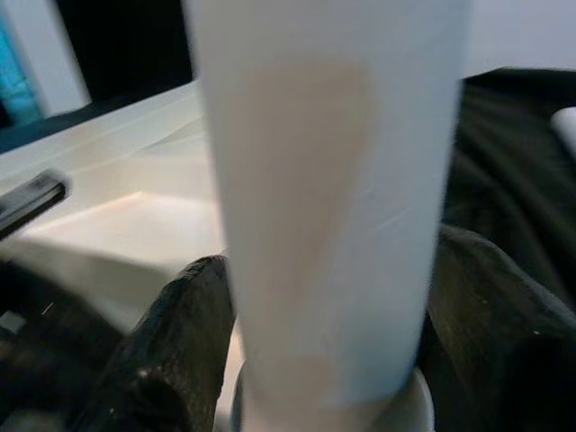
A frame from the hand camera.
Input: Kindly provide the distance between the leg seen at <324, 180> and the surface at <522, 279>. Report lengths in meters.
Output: 0.042 m.
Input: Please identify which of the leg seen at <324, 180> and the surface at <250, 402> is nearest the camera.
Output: The leg seen at <324, 180>.
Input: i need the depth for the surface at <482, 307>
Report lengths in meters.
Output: 0.064 m.
